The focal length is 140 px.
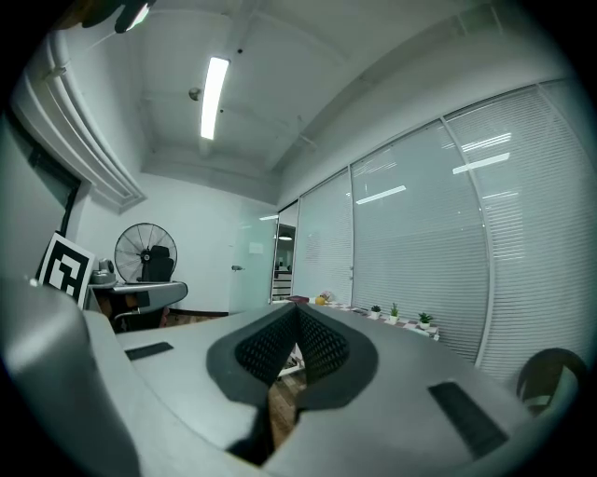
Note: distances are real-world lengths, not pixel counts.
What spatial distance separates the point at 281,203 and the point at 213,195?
1.44 metres

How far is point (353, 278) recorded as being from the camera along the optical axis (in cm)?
127.5

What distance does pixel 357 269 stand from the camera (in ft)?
4.13

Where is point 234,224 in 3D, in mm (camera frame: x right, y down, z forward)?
(-1269, -242, 2647)

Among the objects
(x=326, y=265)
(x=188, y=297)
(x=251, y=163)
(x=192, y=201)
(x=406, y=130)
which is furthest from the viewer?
(x=251, y=163)

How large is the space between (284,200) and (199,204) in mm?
1722

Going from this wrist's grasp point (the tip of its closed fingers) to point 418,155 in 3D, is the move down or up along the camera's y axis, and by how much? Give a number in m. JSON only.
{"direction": "up", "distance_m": 0.727}

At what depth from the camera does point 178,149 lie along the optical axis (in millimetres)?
2188

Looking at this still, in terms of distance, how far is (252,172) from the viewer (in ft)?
10.02

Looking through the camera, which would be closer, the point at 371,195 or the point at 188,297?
the point at 371,195

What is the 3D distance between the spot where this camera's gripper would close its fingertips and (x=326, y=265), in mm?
1580

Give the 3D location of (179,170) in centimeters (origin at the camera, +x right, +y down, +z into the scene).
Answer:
(-240.4, -132.2, 219.3)

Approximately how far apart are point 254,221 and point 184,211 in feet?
4.54

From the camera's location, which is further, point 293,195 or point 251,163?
point 251,163

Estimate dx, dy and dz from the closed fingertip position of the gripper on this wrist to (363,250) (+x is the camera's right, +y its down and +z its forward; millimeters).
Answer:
(613, 78, 1143)

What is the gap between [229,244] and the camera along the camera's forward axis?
8.280ft

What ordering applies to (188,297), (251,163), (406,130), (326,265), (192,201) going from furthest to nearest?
(251,163)
(192,201)
(188,297)
(326,265)
(406,130)

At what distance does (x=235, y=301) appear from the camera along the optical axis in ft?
7.74

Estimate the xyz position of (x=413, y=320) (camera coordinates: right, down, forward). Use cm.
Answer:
(80.1, 58.5, 73.2)

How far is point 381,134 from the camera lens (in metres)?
1.16

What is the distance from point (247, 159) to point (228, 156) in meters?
0.47

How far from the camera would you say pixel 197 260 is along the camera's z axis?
7.131 ft

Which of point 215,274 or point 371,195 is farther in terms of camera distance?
point 215,274

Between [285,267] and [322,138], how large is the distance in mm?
2675

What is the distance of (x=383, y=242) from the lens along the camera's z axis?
108.6 centimetres

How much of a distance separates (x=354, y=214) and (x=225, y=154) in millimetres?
3105

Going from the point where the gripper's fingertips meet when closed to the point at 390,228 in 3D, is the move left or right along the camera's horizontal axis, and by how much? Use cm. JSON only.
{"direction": "right", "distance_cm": 76.9}
